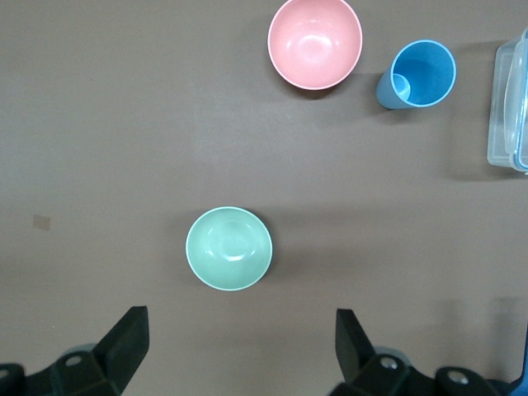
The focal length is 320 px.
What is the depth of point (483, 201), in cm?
52.7
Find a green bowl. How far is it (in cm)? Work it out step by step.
Location: (228, 247)
Endpoints: (186, 249), (271, 249)
Apparent size = 271 - 186 = 85 px
True size ≈ 13.5 cm
Depth = focal length · true size / apparent size = 320 · 13.5 / 85 = 50.8 cm
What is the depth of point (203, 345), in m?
0.575
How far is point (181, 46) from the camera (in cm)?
51.0
